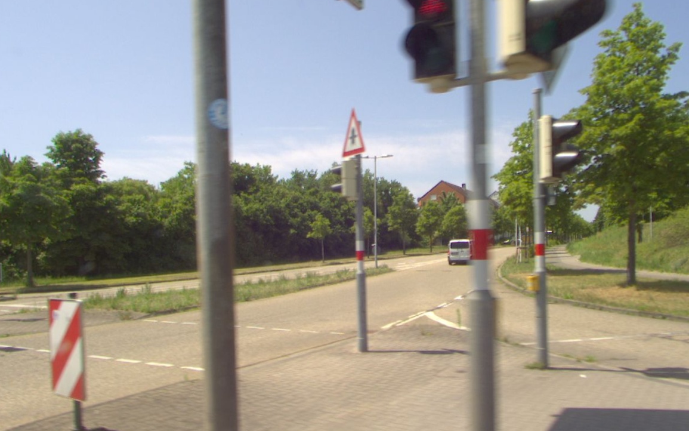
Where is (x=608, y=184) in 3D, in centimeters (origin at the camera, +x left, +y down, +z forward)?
(-900, -98, 1992)

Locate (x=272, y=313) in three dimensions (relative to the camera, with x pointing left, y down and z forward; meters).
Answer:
(1.99, 2.59, 16.02)

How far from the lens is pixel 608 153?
1859 cm

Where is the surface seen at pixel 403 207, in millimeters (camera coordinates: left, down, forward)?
(-7595, -911, 75535)

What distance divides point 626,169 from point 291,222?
160 ft

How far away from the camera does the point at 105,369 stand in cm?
807

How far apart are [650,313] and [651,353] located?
6095mm

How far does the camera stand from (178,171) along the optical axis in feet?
196

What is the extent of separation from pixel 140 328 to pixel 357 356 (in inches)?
252

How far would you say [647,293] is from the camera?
17934mm

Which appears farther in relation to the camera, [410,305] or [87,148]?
[87,148]

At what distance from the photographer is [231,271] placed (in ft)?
13.6

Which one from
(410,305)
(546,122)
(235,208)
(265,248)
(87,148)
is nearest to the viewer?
(235,208)

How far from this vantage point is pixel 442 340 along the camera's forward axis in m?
10.3

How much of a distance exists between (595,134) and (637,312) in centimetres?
657

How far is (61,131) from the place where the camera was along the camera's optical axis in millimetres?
45888

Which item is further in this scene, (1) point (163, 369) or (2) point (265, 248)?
(2) point (265, 248)

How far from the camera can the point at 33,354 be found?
9349mm

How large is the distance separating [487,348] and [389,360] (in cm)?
214

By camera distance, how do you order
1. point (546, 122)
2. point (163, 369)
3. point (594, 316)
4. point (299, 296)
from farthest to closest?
point (299, 296) > point (594, 316) > point (163, 369) > point (546, 122)

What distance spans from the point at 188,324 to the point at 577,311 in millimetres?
10391

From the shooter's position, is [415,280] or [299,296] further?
[415,280]

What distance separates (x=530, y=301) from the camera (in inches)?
758
